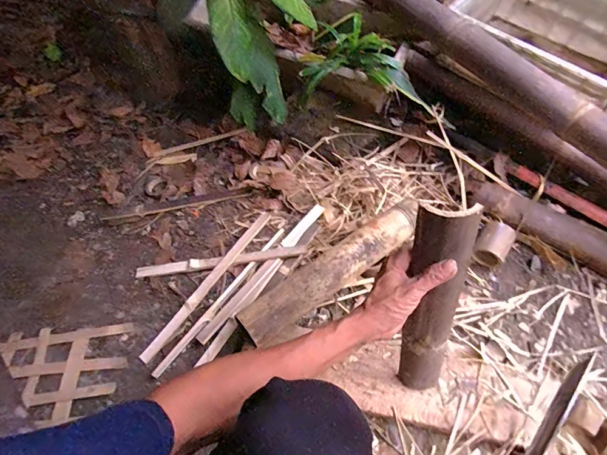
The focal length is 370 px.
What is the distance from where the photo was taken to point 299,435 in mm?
327

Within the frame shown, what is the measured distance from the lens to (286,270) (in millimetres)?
818

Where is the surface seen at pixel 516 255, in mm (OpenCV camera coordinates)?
(483, 63, 838)

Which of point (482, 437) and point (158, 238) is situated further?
point (158, 238)

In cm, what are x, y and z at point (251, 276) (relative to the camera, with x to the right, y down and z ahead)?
(-11.4, 10.9, 81.1)

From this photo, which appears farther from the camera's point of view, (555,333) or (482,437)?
(555,333)

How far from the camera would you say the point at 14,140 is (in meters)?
1.270

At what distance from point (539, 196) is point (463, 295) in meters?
0.351

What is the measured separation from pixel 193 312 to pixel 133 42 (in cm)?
89.9

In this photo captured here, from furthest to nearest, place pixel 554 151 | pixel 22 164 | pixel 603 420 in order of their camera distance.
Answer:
pixel 22 164 > pixel 554 151 > pixel 603 420

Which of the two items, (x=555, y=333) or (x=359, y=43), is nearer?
(x=555, y=333)

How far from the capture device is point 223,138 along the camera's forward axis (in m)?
1.121

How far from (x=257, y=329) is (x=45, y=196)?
898 mm

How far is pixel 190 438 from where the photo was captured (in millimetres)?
359

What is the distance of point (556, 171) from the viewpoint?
87.7cm

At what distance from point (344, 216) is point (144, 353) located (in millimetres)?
514

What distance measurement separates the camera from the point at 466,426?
2.027 ft

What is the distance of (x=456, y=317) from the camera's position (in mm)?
759

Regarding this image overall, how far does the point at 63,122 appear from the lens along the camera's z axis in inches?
51.24

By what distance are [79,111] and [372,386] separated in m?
1.298

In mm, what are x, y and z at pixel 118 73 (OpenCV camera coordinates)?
(-609, -507, 1219)

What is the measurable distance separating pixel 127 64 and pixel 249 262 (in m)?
0.875

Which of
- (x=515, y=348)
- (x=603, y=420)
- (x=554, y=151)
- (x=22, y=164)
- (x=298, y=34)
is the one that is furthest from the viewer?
(x=22, y=164)
